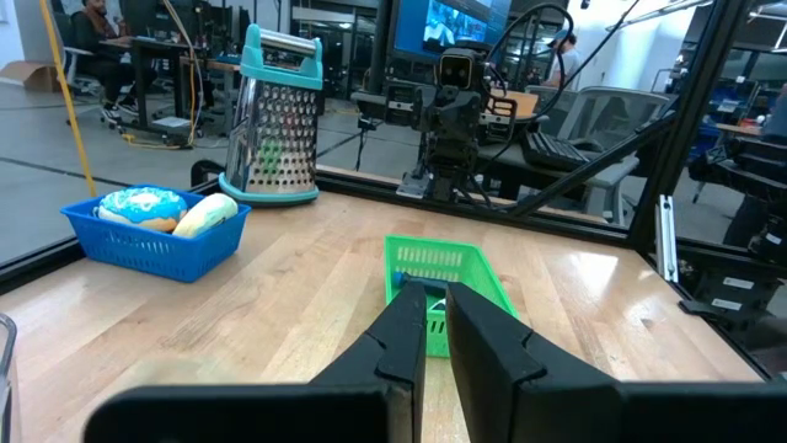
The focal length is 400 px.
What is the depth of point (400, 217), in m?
0.686
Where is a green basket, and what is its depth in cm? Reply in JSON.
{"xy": [429, 266], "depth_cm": 47.1}
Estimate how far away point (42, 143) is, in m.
3.285
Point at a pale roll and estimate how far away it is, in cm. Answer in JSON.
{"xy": [204, 212], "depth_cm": 42.5}
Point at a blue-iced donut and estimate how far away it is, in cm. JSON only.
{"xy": [140, 204], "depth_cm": 42.5}
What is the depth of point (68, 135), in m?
3.603
